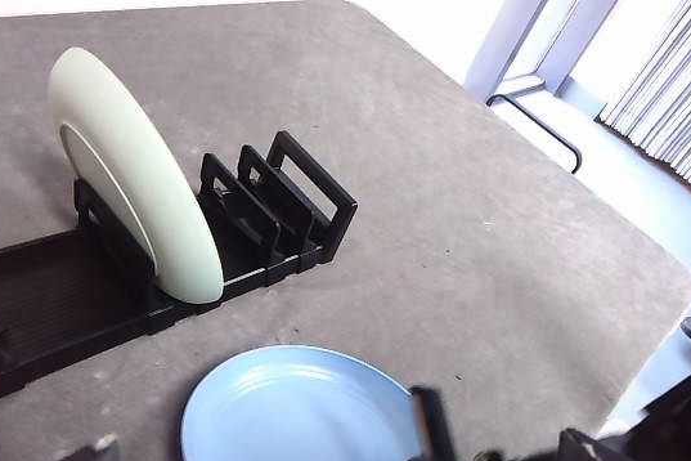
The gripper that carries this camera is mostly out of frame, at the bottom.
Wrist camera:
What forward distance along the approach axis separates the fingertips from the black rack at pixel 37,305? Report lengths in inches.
12.8 inches.
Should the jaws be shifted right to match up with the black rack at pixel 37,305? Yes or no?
No.
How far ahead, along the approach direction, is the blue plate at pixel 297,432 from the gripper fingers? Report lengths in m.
0.297 meters.
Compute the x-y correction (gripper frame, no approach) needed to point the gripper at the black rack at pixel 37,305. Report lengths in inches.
Left: 9.3 inches and down: 3.4 inches.
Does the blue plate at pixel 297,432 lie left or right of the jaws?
Left.
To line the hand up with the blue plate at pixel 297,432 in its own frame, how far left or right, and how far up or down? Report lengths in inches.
Left: 1.4 inches and down: 7.2 inches.
